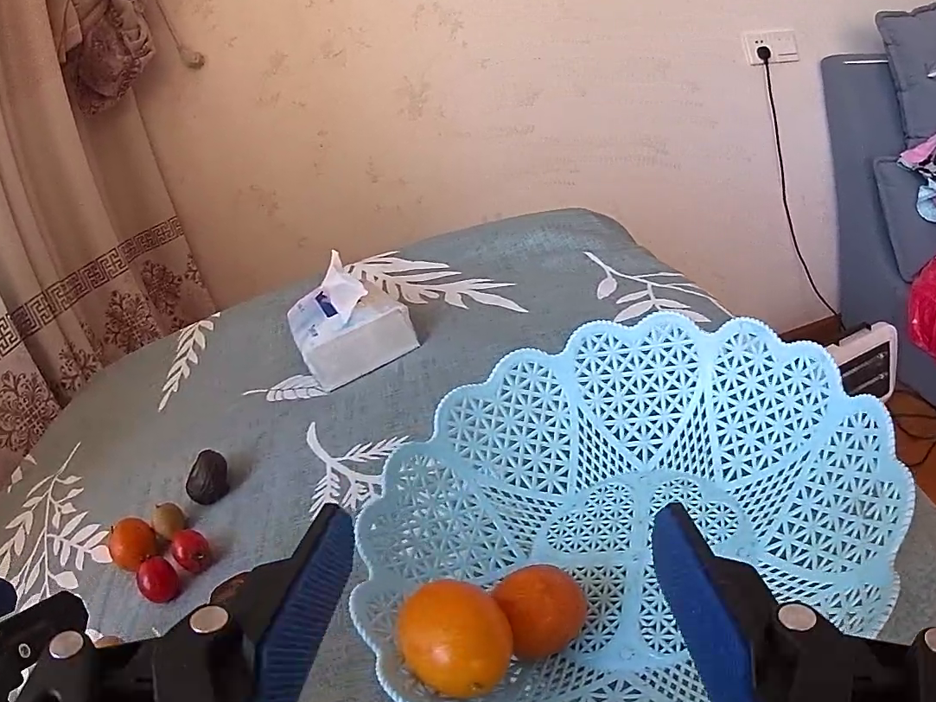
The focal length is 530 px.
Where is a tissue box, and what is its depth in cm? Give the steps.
Position in the image: (376, 335)
Opposite edges: (306, 363), (407, 310)
Apparent size = √((407 - 306)² + (363 - 310)²) = 114 px
Physical size ≈ 9.3 cm
Depth = focal length × physical size / apparent size = 530 × 9.3 / 114 = 43.2 cm
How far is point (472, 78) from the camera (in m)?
1.054
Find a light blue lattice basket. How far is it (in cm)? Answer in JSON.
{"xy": [554, 460], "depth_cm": 27.2}
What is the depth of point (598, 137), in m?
1.148
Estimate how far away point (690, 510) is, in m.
0.226
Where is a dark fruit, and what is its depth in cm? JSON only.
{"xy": [208, 483], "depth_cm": 33.3}
